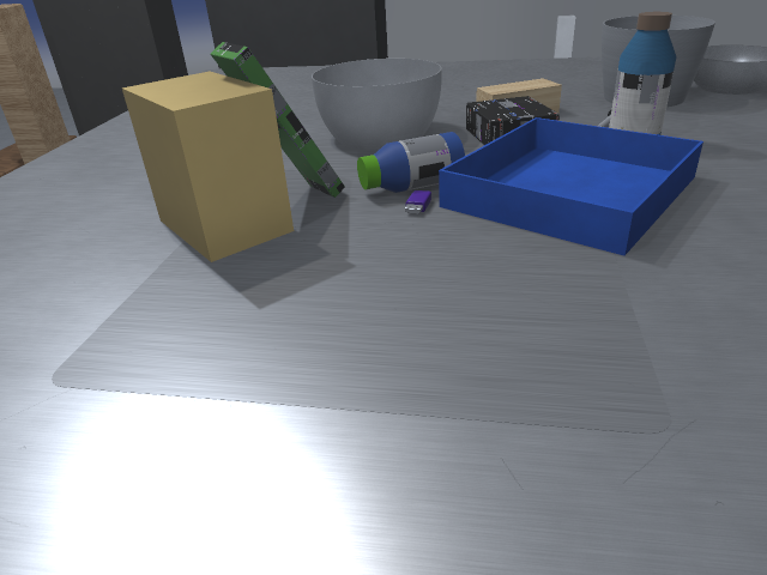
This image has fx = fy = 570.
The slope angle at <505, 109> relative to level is 0 deg.
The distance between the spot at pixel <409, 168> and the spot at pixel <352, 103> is 14.0 cm.
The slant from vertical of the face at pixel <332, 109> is 9 deg.
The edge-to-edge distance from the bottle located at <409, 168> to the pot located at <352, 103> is 7.7 cm.
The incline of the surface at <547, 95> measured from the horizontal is 90 deg.
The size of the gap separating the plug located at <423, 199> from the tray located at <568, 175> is 0.9 cm.
